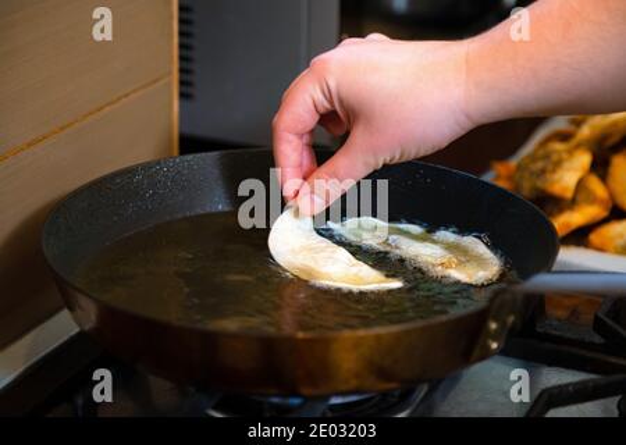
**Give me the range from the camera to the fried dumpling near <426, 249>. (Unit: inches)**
35.9

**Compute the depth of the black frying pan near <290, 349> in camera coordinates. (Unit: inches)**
28.7

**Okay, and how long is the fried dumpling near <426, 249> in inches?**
4.3

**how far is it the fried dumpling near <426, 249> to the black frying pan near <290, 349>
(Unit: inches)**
8.1

